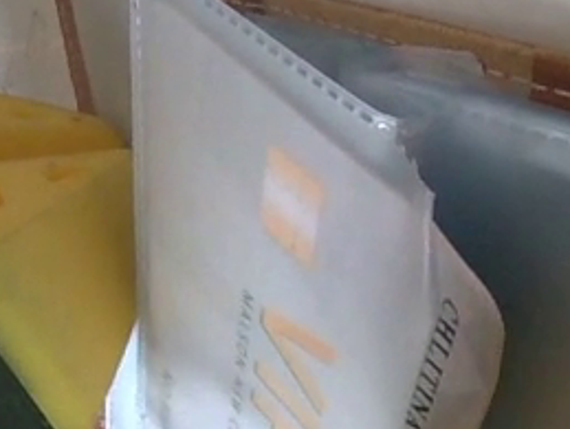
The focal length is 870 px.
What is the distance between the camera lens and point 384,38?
0.093 metres

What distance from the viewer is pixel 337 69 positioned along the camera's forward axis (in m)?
0.094

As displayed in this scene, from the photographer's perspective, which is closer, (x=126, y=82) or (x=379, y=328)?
(x=379, y=328)

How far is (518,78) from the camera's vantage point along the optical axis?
7.8cm

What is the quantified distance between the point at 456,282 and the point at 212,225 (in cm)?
4.1

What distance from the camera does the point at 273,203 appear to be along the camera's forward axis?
0.096 meters

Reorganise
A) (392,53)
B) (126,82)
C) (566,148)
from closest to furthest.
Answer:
(566,148) < (392,53) < (126,82)

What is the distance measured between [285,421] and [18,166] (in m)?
0.053

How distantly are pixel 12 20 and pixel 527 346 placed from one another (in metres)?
0.141

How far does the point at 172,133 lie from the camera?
0.113 m

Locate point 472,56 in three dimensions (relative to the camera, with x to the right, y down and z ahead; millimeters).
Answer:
(18, -15, 83)

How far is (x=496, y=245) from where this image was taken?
0.080 metres

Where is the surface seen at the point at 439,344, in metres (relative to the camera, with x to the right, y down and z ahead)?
(0.014, 0.012, 0.080)

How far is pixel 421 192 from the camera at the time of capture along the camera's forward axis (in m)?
0.077

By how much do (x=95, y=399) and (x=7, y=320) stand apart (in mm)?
21

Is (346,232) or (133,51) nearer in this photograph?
(346,232)

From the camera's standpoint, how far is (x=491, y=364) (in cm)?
7.6

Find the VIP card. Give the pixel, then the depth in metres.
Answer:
[282, 350], 0.103 metres
